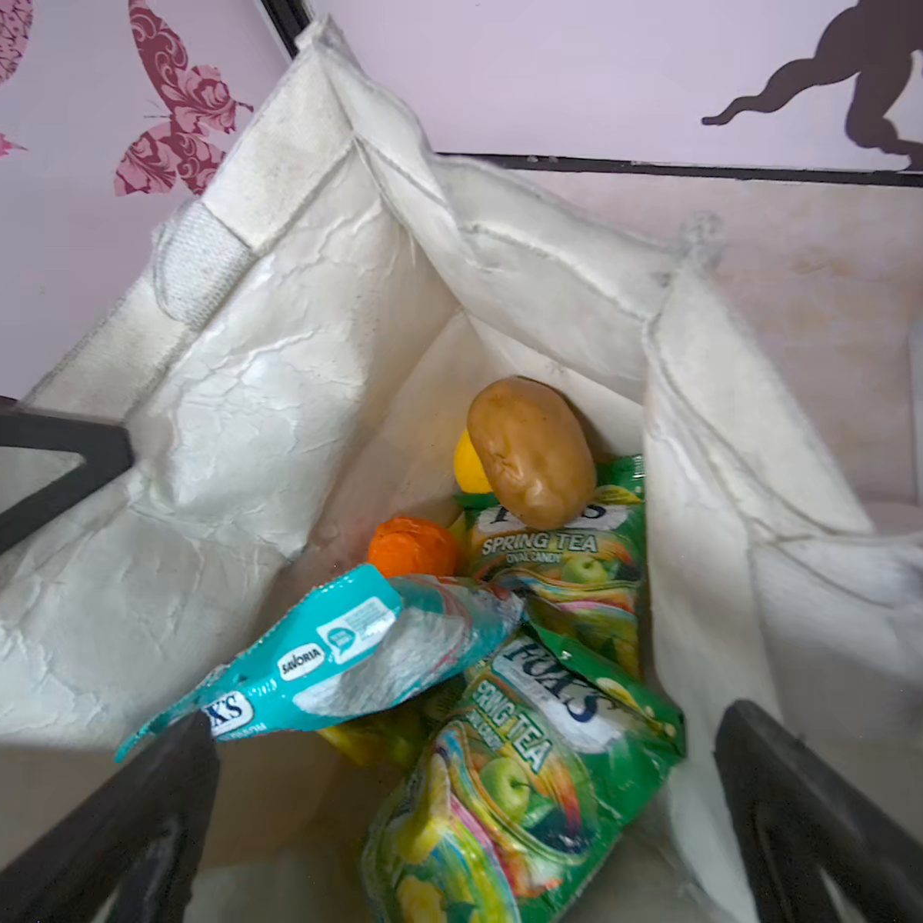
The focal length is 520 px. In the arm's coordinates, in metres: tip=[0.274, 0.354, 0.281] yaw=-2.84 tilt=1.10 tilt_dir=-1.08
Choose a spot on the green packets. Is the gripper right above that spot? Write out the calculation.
Green packets: pixel (517, 783)
Going straight down, the gripper lands at: (573, 770)
Offset right in the image ≈ -0.022 m
Offset up in the image ≈ -0.003 m
Image right, in the arm's axes = (cos(yaw), sin(yaw)) = (cos(-2.84), sin(-2.84)) = (-0.955, -0.297)
Image up, in the arm's axes = (-sin(yaw), cos(yaw)) = (0.297, -0.955)
Move = offset right × image right + offset up × image up = -0.022 × (-0.955, -0.297) + (-0.003) × (0.297, -0.955) = (0.020, 0.009) m
Target = tip + move = (0.274, 0.354) + (0.020, 0.009) = (0.294, 0.363) m
Length of the move = √(0.020² + 0.009²) = 0.022 m
Lined up (within 0.02 m)? 0.022 ≥ 0.02, so no
